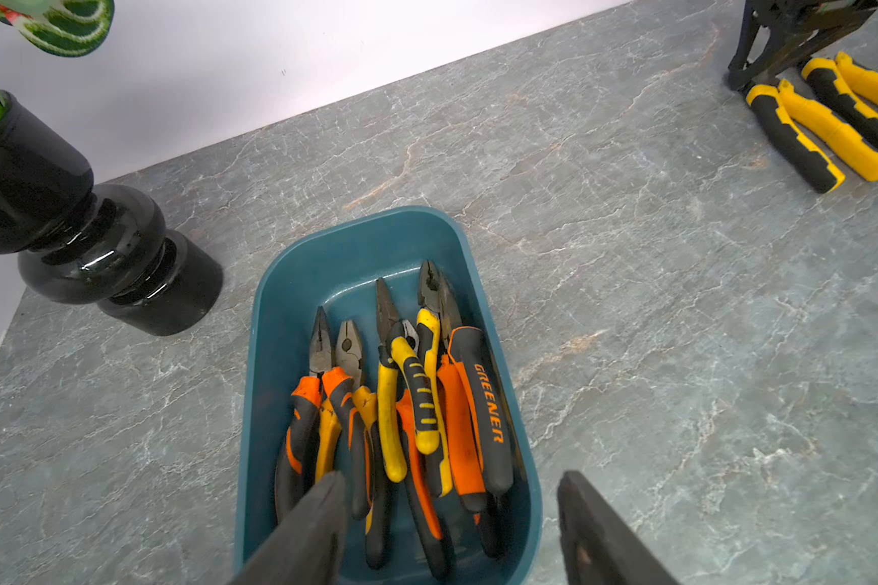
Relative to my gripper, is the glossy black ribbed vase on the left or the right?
left

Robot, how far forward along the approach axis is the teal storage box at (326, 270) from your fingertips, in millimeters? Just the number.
213

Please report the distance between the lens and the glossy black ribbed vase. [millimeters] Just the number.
257

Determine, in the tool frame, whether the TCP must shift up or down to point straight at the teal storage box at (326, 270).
down

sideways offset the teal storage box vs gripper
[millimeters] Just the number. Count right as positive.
-102

